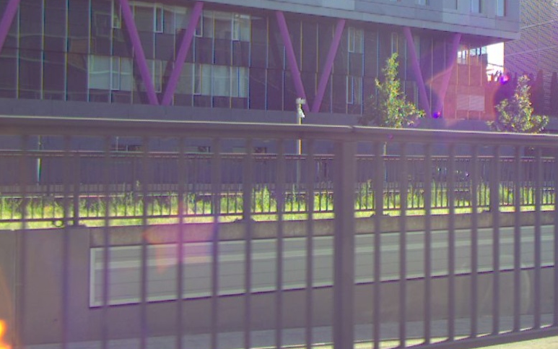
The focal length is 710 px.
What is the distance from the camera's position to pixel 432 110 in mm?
55682

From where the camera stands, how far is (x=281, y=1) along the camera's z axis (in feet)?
164

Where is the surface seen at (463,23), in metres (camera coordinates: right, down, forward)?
(15.07, -11.85, 56.42)

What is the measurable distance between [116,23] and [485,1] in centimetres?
2975

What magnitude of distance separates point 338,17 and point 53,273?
146 feet

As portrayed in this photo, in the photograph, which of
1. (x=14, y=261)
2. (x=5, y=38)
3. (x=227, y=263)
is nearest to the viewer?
(x=14, y=261)

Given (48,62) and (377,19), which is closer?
(48,62)

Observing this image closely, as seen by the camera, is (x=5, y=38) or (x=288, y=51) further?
(x=288, y=51)

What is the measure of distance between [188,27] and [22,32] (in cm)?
993

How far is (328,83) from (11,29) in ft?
71.6

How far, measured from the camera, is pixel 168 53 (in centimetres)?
4830

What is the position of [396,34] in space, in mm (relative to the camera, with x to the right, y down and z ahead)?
(10316, -11798, 60994)

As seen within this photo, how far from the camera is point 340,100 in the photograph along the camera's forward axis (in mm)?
54089

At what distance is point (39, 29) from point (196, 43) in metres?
9.85

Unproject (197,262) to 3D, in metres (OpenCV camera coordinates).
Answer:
(-1.16, 1.23, 10.65)

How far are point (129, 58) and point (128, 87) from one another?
1.80 metres

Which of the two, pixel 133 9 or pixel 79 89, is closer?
pixel 79 89

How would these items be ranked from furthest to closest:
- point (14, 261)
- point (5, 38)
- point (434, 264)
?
point (5, 38), point (434, 264), point (14, 261)

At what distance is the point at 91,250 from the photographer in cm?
1010

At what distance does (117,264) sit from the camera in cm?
1020

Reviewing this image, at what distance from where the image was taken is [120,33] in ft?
154

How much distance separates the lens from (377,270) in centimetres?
1192

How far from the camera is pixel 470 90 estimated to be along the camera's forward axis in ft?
196
